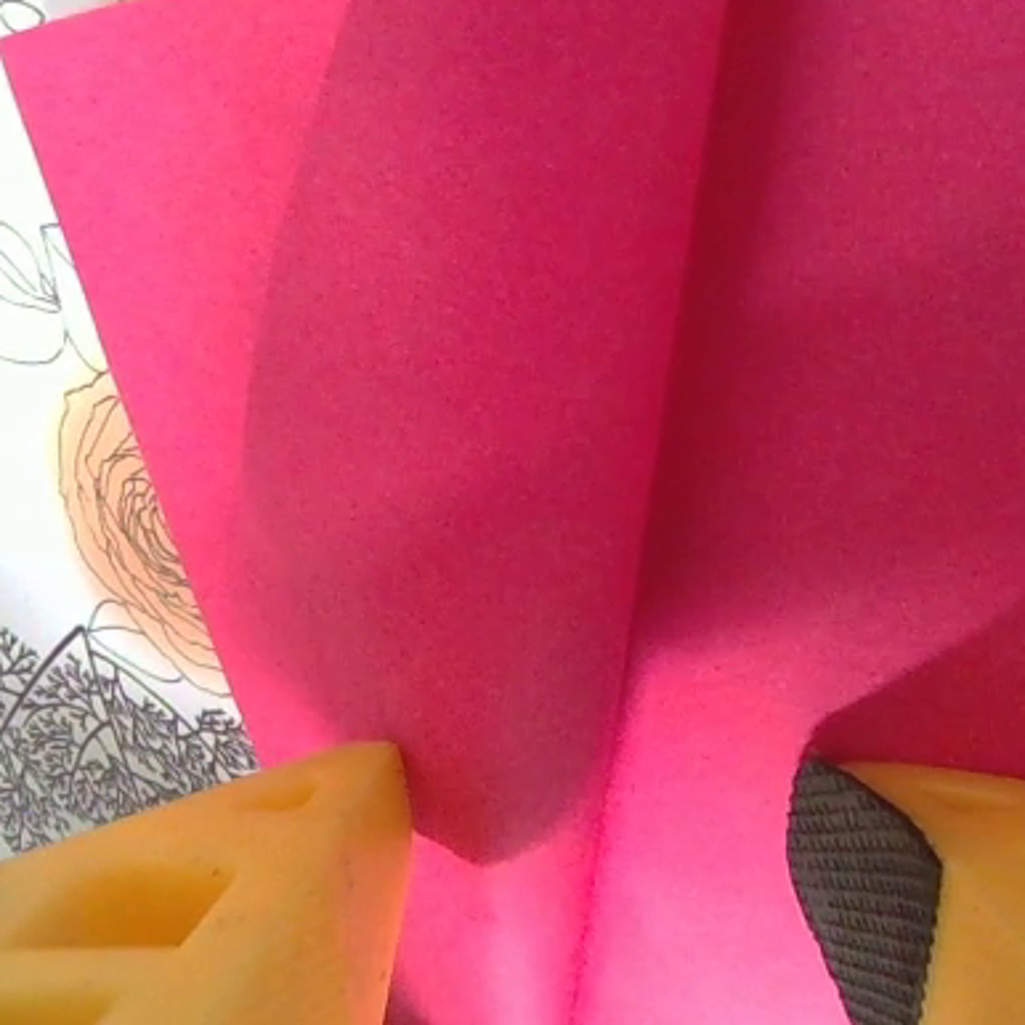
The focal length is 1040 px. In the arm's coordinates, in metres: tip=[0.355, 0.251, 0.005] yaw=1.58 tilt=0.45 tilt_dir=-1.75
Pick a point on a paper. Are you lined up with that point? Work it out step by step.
Paper: pixel (901, 564)
Where the gripper would land: (646, 770)
Error right in the picture ≈ 0.021 m
Error up in the picture ≈ 0.026 m
Picture right, in the arm's axes = (cos(yaw), sin(yaw)) = (cos(1.58), sin(1.58)) = (-0.009, 1.000)
Picture up, in the arm's axes = (-sin(yaw), cos(yaw)) = (-1.000, -0.009)
Move = error right · picture right + error up · picture up = 0.021 · (-0.009, 1.000) + 0.026 · (-1.000, -0.009) = (-0.026, 0.021) m
Target = tip + move = (0.355, 0.251) + (-0.026, 0.021) = (0.329, 0.272) m
Distance to move = √((-0.026)² + 0.021²) = 0.033 m
Lined up (within 0.02 m)? 0.033 ≥ 0.02, so no
